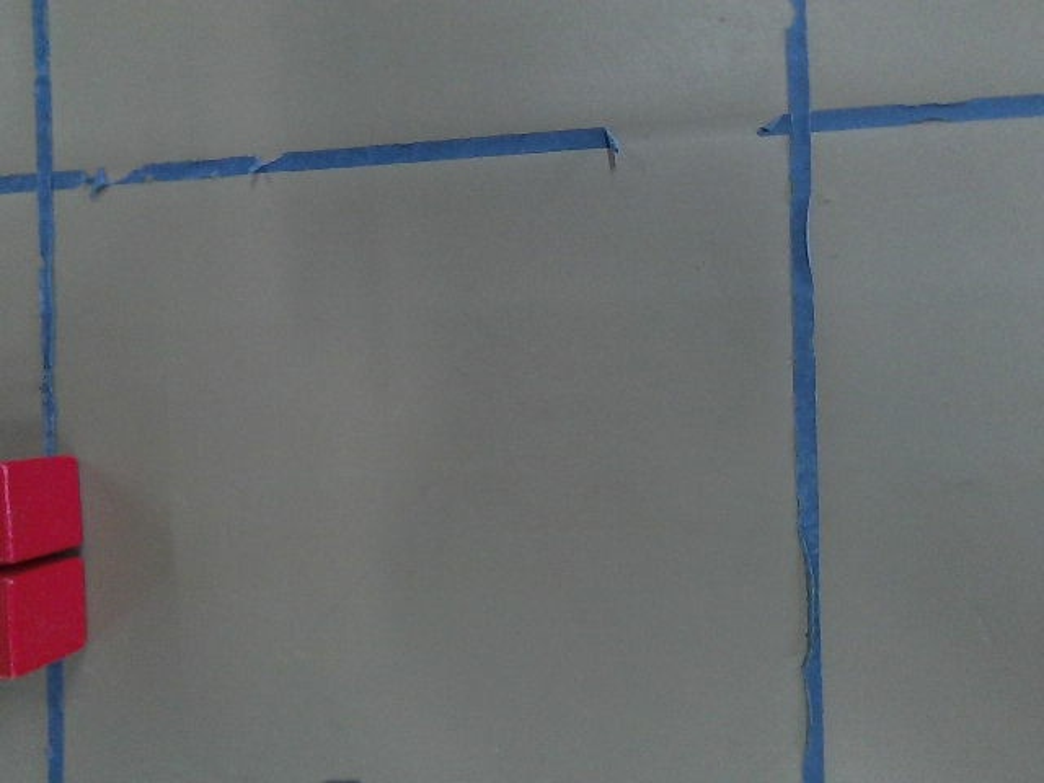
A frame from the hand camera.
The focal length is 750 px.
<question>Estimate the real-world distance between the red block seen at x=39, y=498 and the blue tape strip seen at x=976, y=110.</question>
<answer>49.2 cm.</answer>
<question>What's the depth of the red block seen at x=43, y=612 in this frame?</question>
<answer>38.1 cm.</answer>
